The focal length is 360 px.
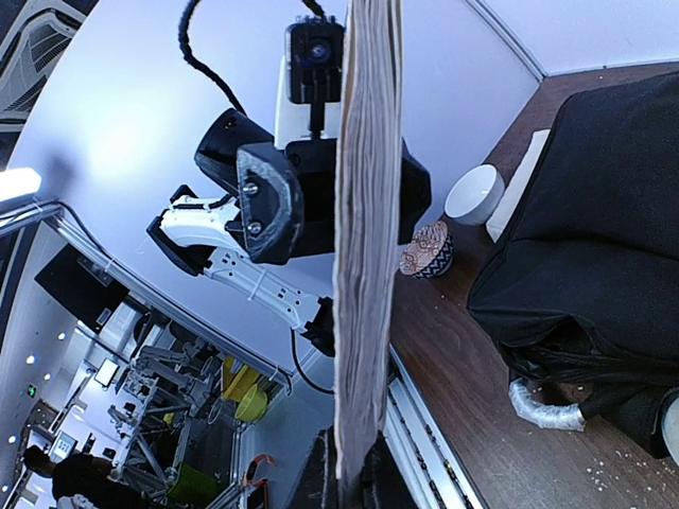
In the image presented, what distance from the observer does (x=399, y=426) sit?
0.48 m

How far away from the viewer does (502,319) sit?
32.9 cm

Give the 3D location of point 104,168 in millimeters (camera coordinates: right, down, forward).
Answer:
(-518, -182, 643)

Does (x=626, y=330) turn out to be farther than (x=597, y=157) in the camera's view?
No

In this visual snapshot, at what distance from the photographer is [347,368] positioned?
7.6 cm

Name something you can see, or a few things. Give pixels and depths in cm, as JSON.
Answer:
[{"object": "white cup", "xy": [474, 193], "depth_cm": 58.1}]

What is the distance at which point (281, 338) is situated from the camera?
2.760 feet

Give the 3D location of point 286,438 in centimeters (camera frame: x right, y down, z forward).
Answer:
(-12.5, 40.2, 70.3)

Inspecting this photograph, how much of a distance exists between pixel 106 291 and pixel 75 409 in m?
3.28

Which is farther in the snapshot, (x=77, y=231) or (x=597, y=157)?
(x=77, y=231)

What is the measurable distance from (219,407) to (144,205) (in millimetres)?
603

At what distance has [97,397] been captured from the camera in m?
3.07

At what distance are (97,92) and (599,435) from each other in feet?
3.21

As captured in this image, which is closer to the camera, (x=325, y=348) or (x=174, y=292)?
(x=325, y=348)

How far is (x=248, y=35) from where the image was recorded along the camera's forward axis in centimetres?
62.7

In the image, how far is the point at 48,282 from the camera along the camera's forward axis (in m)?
0.68

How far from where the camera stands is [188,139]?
2.171 ft

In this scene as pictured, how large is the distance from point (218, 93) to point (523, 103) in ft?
2.38
